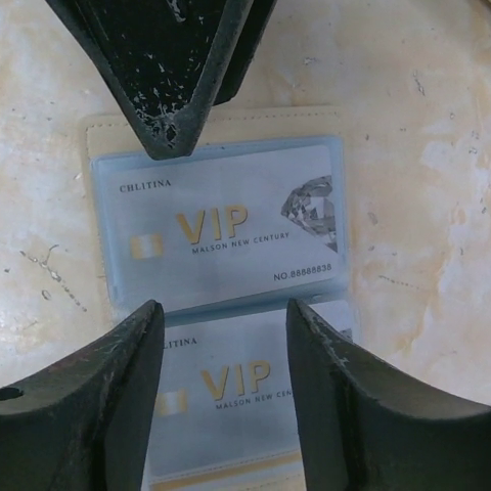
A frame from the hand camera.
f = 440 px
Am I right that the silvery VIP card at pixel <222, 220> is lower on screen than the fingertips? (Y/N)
N
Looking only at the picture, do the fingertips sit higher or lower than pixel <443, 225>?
lower
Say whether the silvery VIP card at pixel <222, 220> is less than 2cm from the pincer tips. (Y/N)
N
